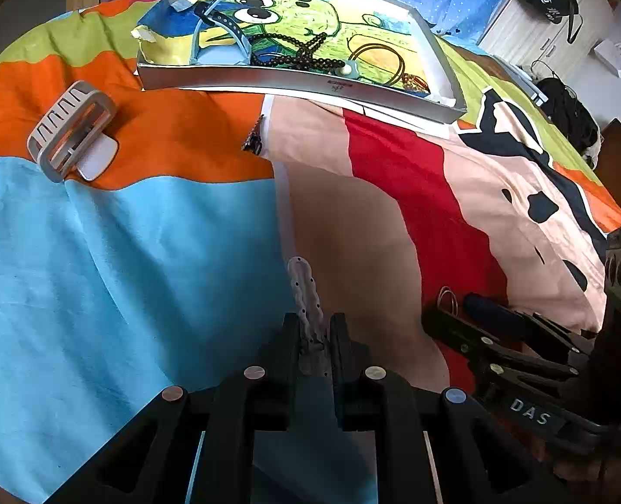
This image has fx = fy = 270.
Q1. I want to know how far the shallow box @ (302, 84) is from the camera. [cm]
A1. Around 21.0 centimeters

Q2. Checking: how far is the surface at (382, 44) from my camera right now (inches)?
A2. Around 10.5 inches

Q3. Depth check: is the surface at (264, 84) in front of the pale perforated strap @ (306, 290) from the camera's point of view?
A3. No

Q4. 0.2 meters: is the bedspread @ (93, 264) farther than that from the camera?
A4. No

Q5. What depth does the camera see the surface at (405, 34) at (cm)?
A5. Around 28.9 centimeters

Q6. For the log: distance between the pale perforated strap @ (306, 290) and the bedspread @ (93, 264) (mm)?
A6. Around 105 millimeters

